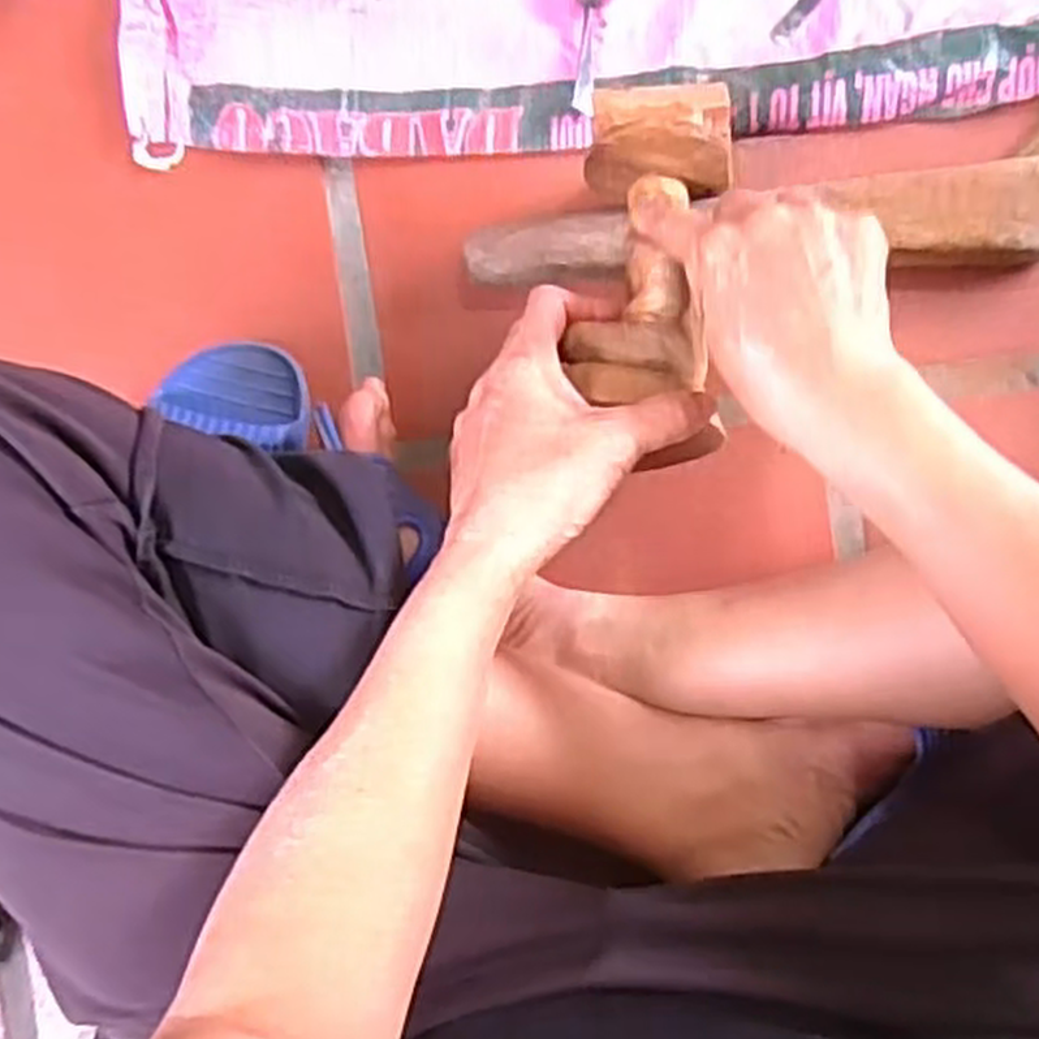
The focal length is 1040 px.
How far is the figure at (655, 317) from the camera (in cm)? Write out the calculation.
Edges: (656, 87), (641, 469)
Real size: about 19.2 cm
Apparent size = sqrt((656 - 641)^2 + (469 - 87)^2) = 382 px
Depth = focal length * real size / apparent size = 1040 * 19.2 / 382 = 52.3 cm
